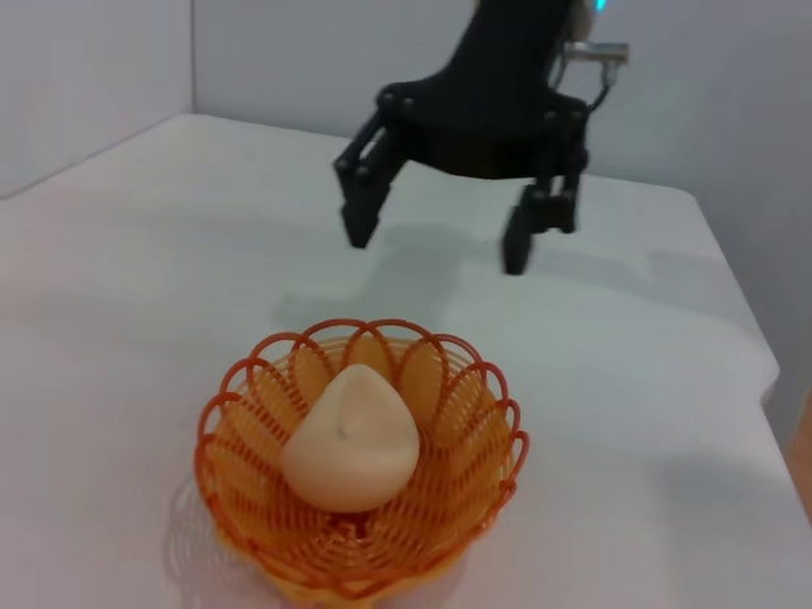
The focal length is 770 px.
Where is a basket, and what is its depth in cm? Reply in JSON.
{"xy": [448, 395], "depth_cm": 39.4}
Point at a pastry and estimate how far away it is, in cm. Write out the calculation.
Position in the image: (353, 440)
Edges: (308, 413), (405, 484)
Apparent span = sqrt((405 - 308)^2 + (484 - 413)^2) = 120 px
Actual span: about 5.0 cm
Depth = focal length * actual span / apparent span = 770 * 5.0 / 120 = 32.1 cm
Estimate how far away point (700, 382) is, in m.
0.489
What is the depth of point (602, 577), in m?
0.333
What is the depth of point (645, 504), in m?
0.379
